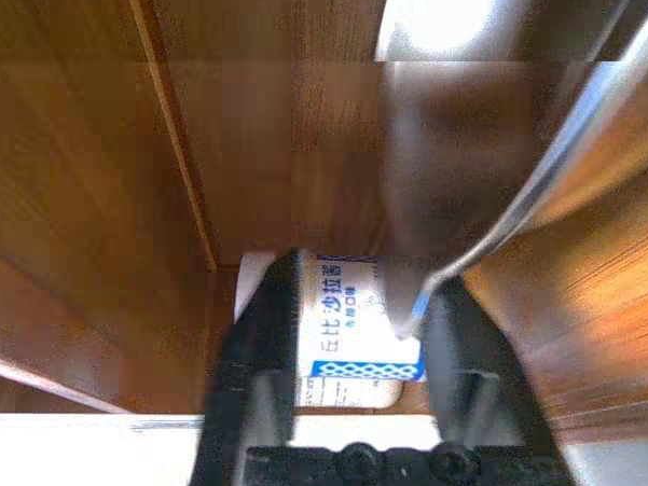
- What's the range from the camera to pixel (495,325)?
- The camera is 0.087 meters from pixel (495,325).
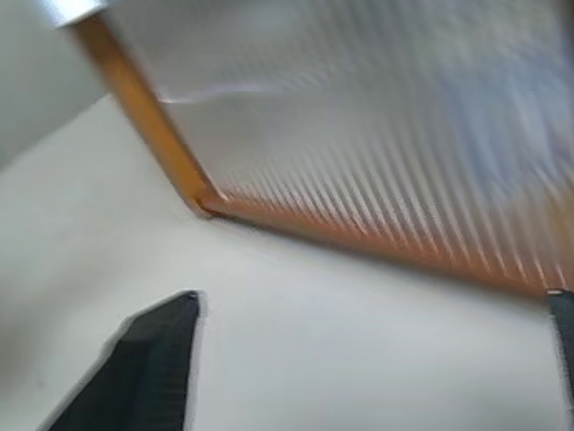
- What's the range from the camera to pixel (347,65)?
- The camera is 0.212 meters from pixel (347,65).
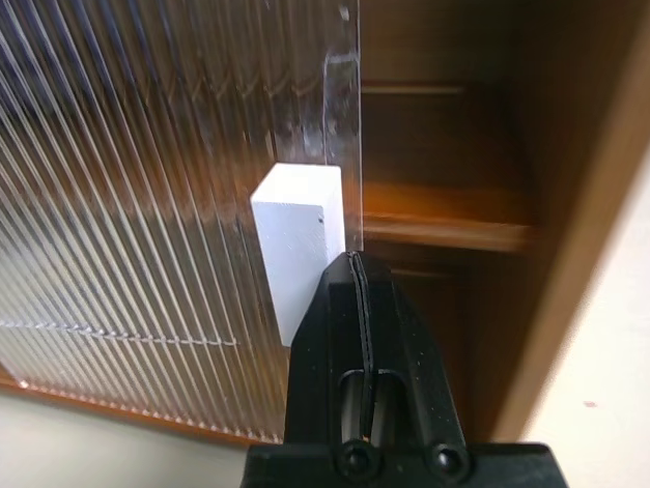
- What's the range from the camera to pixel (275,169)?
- The camera is 0.109 meters from pixel (275,169).
